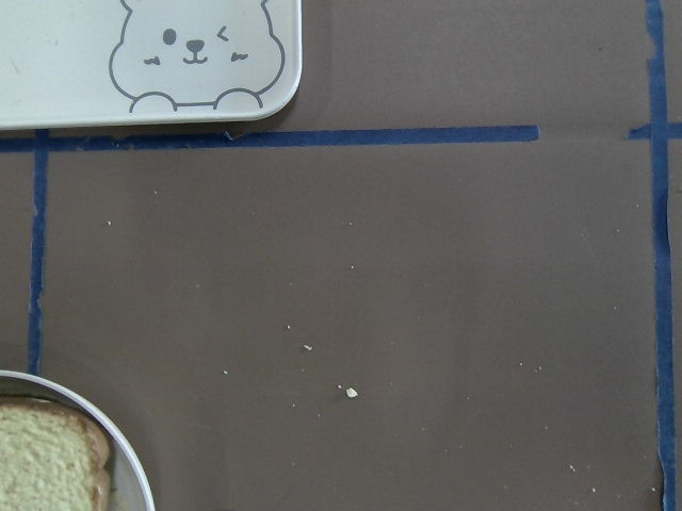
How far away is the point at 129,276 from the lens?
32.2 centimetres

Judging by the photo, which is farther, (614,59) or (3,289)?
(3,289)

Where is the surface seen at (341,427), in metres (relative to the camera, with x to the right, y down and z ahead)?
(-0.001, 0.109, 0.308)

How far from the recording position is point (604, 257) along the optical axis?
0.990 ft

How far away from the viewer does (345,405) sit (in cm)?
30.9

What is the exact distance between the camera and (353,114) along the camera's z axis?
12.48 inches

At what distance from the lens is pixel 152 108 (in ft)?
1.063

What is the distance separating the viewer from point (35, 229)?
0.328 meters

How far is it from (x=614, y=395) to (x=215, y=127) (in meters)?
0.301

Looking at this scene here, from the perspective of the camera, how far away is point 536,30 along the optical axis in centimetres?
31.1

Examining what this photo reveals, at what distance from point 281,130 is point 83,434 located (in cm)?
21.7

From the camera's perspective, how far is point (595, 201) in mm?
304

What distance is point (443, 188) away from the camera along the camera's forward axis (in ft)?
1.020

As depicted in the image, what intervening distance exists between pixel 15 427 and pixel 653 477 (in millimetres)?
373

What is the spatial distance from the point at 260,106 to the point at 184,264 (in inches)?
4.47

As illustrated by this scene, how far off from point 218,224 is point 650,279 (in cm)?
27.1

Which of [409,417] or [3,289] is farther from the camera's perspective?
[3,289]

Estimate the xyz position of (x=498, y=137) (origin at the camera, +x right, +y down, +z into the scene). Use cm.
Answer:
(9.8, -7.3, 31.0)

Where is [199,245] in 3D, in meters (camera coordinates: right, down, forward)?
(-0.093, -0.006, 0.320)

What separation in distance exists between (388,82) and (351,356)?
176mm
